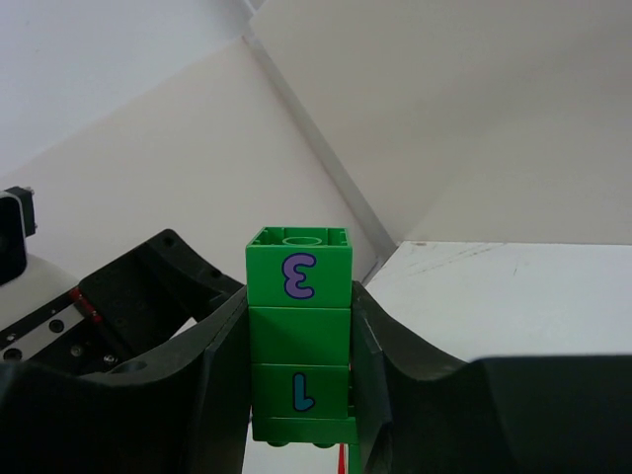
[request] What's the depth to the spot at (x=280, y=405) (centimeters)?
[reply] 12
[request] What is the true 3D distance from the spot at (x=574, y=329) to the spot at (x=463, y=124) (centimeters)?
[reply] 30
[request] From the camera's point of view, is the spot at (x=574, y=329) more than 87 centimetres away? (yes/no)
[reply] no
[request] distance camera the spot at (x=47, y=347)
I need it in centimeters.
[reply] 17
[request] Answer this for the image: the spot at (x=114, y=167) closer to the camera than the spot at (x=452, y=255)? (yes/no)
[reply] yes
[request] What is the Euclidean distance between the spot at (x=85, y=133) and the spot at (x=452, y=255) (centimeters)?
[reply] 65
[request] For the log: distance between the spot at (x=114, y=167) and the spot at (x=47, y=347) (centimeters)?
[reply] 53
[request] What distance is the spot at (x=85, y=133) from the camera at (centimeters)?
[reply] 60
